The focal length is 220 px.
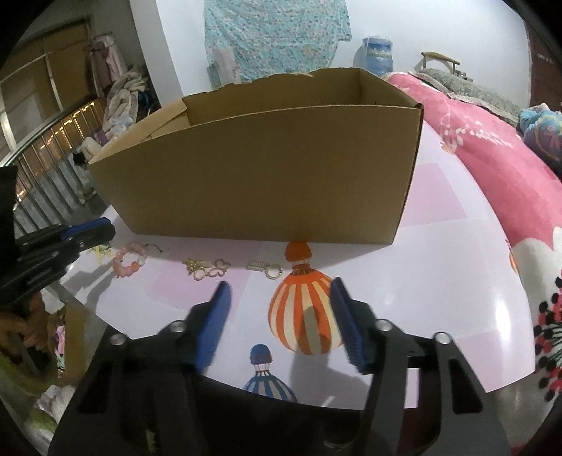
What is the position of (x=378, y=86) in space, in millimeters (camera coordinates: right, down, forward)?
(92, -134, 150)

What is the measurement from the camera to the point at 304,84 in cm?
25.4

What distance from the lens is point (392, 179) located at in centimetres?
11.6

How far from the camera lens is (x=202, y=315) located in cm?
8.2

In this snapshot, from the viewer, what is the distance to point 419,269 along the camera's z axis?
0.139 meters

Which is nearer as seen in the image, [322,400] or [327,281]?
[322,400]

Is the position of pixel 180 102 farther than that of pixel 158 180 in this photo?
Yes

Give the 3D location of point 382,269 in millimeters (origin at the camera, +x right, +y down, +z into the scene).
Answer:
(79, 28, 149)

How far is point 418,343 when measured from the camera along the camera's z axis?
6.2cm

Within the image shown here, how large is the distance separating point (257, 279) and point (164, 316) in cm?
8.8

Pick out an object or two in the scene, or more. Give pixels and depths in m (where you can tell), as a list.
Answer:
- pink bedspread (492, 158)
- gold charm (207, 268): 0.182 m
- pale pink table (439, 263): 0.134 m
- open cardboard box (263, 175): 0.133 m
- key-ring charm (265, 268)

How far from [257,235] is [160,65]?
6.199 feet

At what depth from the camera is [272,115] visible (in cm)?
10.0

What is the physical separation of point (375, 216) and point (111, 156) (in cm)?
22.2

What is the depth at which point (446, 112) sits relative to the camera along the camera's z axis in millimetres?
282

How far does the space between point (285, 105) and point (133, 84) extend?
2.031m

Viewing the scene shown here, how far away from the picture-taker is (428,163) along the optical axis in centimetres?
20.8
